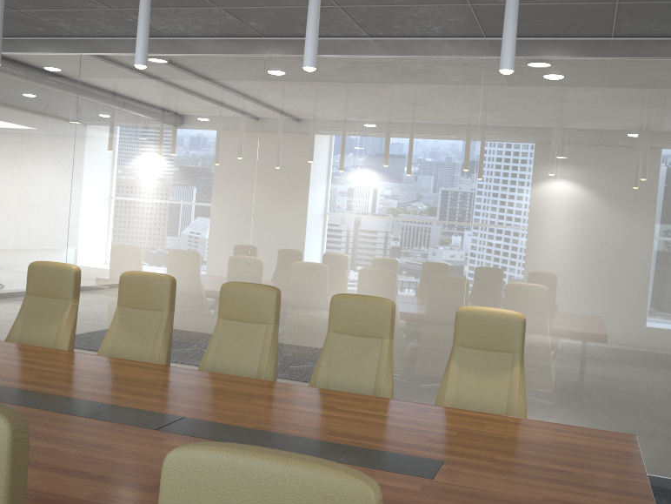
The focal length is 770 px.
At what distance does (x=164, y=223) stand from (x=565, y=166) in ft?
12.2

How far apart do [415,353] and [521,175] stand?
176cm

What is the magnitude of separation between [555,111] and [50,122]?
16.1 feet

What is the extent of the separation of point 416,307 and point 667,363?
203cm

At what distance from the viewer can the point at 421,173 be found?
6.63 meters

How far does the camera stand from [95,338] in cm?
765

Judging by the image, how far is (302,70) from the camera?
6956mm

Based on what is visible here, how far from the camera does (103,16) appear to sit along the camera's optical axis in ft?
22.0

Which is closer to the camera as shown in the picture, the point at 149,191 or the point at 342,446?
the point at 342,446

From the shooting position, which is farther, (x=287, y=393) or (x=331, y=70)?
(x=331, y=70)

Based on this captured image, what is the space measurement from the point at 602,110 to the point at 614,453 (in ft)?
11.3

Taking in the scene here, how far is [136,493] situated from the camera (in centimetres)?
259

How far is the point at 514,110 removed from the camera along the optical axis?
6.39 m

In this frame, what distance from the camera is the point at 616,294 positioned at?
20.2 feet

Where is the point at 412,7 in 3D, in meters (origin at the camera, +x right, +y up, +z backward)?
(0.57, 1.82, -5.72)

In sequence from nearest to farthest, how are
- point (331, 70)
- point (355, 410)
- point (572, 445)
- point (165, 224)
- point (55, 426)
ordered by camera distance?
point (55, 426) → point (572, 445) → point (355, 410) → point (331, 70) → point (165, 224)

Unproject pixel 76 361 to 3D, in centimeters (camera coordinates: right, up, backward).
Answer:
(-157, -66, -467)

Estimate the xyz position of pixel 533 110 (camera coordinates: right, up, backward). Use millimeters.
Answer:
(1630, 1168, -6343)

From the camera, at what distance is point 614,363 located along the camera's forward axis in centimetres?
617

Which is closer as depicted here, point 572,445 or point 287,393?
point 572,445

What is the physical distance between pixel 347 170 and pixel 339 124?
41 cm

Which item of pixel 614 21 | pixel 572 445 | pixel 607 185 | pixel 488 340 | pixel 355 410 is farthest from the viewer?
pixel 607 185

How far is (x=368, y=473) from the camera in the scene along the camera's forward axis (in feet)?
9.83
